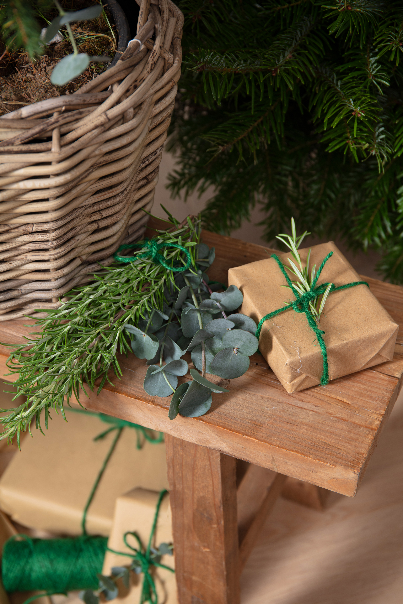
| the round eucalyptus leaf at (81,14) depth value | 49.3 centimeters |
| distance from camera to the rosemary sprig at (303,271) | 63.8 centimeters |
| distance from camera to the kraft paper wrapping at (338,320) | 61.3 centimeters |
| line length the kraft paper wrapping at (338,320) to the round eucalyptus leaf at (81,14) | 32.3 centimeters |
